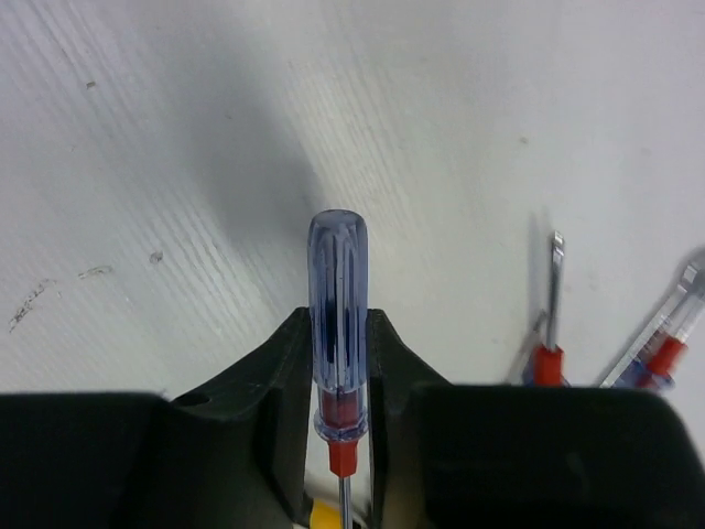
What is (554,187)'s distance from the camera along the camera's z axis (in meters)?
0.216

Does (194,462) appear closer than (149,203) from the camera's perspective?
Yes

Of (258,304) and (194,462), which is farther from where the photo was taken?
(258,304)

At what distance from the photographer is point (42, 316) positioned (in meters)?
0.169

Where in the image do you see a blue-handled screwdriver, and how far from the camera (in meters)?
(338, 314), 0.137 meters

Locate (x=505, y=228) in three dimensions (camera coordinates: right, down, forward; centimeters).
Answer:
(7.6, -2.1, 21.7)

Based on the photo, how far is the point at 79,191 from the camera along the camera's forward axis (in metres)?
0.155

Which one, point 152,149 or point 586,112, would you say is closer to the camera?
point 152,149

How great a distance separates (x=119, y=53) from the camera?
5.58 inches

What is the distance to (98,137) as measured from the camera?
0.150 m

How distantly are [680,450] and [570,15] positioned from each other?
8.08 inches

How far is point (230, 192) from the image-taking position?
171mm

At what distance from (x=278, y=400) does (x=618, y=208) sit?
9.19 inches

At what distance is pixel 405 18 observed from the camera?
0.536 ft

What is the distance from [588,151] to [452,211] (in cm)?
7.8

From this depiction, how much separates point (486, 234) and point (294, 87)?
0.378ft

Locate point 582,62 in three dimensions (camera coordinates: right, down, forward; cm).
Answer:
(10.3, -9.4, 19.2)

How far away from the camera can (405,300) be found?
0.217 m
